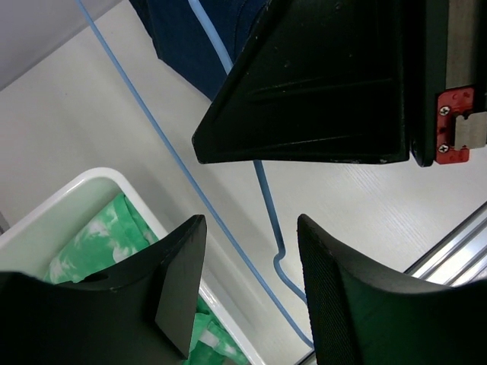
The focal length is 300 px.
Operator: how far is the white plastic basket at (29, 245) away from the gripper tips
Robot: 14.0 in
